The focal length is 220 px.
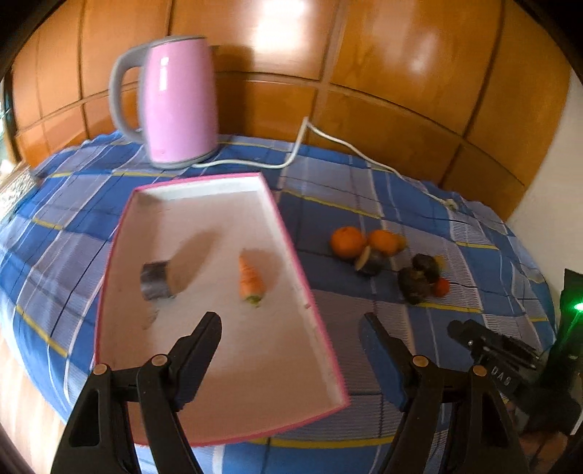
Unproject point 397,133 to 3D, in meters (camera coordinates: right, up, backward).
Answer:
(0.257, 0.286, -0.434)

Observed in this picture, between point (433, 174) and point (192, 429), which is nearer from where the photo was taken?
point (192, 429)

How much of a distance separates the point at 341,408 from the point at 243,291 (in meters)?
0.125

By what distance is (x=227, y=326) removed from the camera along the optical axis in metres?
0.183

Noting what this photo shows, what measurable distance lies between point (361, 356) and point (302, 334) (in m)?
0.061

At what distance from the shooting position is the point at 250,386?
15.3 centimetres

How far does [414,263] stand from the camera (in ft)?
0.862

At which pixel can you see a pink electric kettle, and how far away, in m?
(180, 102), 0.264 m

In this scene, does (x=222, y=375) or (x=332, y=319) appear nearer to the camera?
(x=222, y=375)

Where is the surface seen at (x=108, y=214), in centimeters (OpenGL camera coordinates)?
(-27.5, 6.0, -25.5)

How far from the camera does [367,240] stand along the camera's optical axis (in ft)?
0.889

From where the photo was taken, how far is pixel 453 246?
33.8 cm

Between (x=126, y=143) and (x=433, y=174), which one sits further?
(x=433, y=174)

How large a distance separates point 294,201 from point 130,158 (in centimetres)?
38.4

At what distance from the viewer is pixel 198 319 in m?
0.183

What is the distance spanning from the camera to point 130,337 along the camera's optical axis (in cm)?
15.6

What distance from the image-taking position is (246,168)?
1.187 ft

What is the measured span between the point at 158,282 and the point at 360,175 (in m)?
0.406

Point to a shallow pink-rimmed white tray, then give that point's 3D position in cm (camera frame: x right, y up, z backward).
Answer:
[218,328], at (-3.5, -3.7, -10.2)
